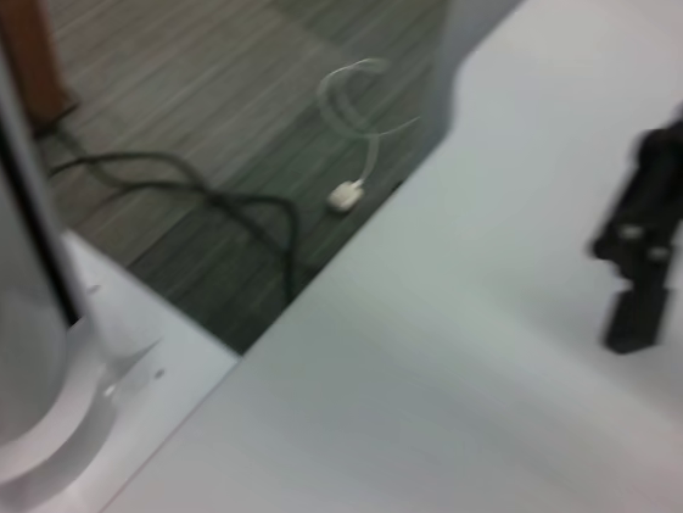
I need the actual distance from the spot at column 666, row 27 to the floor at column 292, row 156, not the on-screen one. Measure in cm. 96.5 cm
Say how far the spot at column 32, row 419 is from the spot at column 360, row 442. Measure in cm. 48.4 cm
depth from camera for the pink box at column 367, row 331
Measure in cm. No pink box in view
